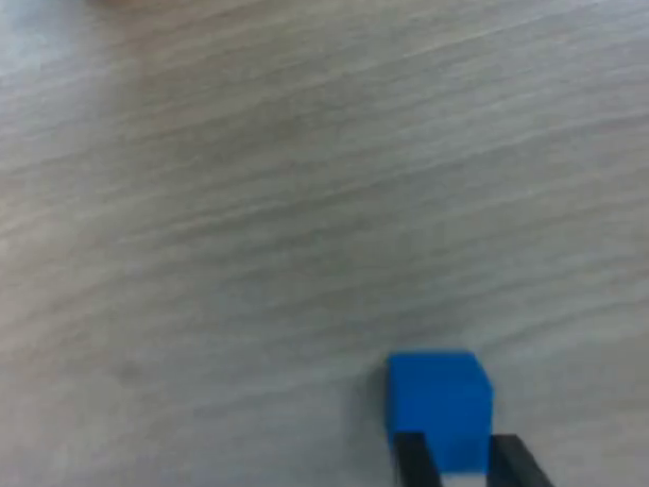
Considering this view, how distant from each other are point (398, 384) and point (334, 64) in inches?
3.37

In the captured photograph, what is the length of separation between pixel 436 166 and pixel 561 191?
0.035 metres

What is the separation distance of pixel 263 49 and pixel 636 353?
5.38 inches

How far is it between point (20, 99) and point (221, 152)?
0.178ft

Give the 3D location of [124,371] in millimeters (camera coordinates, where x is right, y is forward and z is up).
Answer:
(-59, 192, -38)

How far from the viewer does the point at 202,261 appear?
185 mm

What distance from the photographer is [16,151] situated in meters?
0.178

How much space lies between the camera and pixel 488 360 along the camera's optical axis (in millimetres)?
191

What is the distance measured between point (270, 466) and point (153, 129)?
0.347 feet

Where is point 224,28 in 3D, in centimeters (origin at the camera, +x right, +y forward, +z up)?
(-2.6, 17.1, 5.6)

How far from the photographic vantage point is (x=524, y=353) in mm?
191

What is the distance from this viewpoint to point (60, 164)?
0.587 feet

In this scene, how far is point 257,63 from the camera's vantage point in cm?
17.3

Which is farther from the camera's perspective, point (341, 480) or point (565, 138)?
point (341, 480)

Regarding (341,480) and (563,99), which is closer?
(563,99)

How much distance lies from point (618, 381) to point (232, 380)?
114mm

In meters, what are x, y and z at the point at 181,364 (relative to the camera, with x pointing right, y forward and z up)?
(-0.042, 0.192, -0.036)

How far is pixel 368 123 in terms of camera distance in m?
0.176

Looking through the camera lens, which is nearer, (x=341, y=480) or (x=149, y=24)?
(x=149, y=24)

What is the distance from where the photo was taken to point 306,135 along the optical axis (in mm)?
177

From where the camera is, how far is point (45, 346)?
19.1 centimetres
